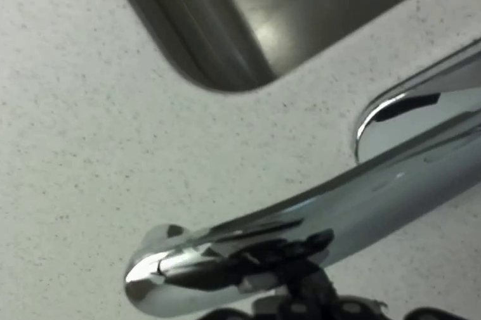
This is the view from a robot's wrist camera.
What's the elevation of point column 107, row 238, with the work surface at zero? 0.0 cm
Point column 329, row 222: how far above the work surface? 11.5 cm
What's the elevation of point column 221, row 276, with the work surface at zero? 12.6 cm
